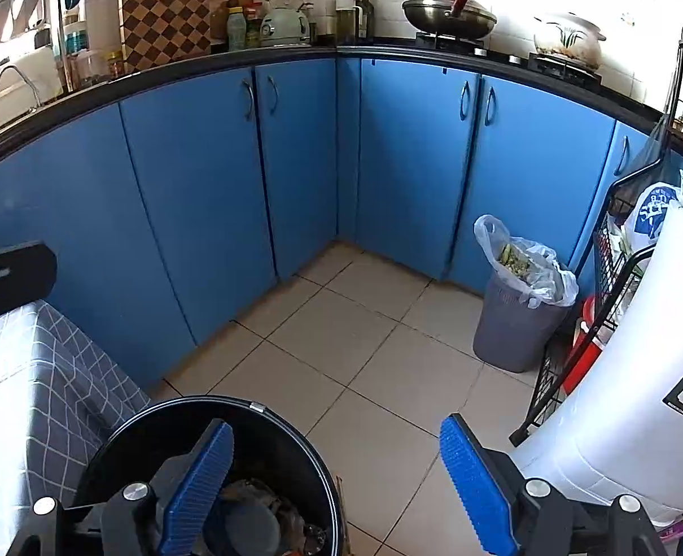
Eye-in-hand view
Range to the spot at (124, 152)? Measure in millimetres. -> 566 mm.
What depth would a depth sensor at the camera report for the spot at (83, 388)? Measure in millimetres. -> 251 mm.
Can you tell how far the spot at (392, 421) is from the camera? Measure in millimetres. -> 817 mm.
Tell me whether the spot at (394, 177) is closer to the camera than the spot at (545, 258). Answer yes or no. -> No.
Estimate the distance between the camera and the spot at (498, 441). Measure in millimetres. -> 760 mm.
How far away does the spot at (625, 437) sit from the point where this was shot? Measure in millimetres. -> 294 mm.
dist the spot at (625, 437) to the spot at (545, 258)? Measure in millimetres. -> 676 mm.
